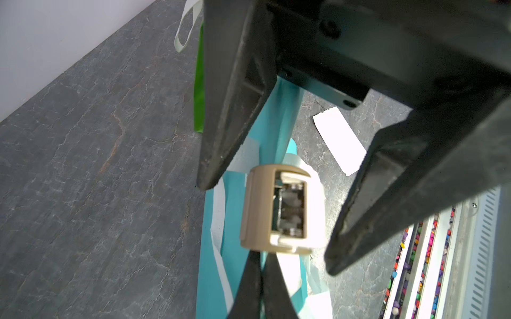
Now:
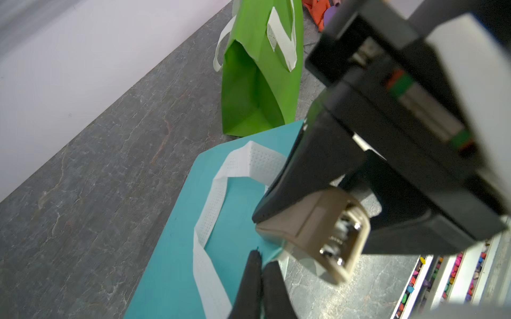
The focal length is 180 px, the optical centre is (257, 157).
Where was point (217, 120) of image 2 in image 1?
[185, 115]
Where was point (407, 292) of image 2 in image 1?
[391, 277]
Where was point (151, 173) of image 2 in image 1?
[102, 186]
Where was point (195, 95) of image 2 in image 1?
[154, 85]
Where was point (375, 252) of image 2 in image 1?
moved
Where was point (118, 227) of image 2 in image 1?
[57, 262]
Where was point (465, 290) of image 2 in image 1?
[438, 267]
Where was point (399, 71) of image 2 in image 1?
moved
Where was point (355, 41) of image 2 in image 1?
moved
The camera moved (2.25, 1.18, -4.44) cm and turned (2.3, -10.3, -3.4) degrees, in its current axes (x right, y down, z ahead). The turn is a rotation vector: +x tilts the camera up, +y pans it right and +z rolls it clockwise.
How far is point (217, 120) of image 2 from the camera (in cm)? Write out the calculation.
In image 1: (185, 115)
Lens distortion: small
Corrected for the turn = (185, 115) rotated by (-2.3, 10.3, 3.4) degrees = (223, 121)
Shift in x = 223 - 217 = 6 px, too small to triangulate
Estimated depth ≈ 42.0 cm
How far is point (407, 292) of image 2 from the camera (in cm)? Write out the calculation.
In image 1: (391, 277)
Lens distortion: small, but non-square pixels can throw off triangulation
Estimated depth ≈ 30.7 cm
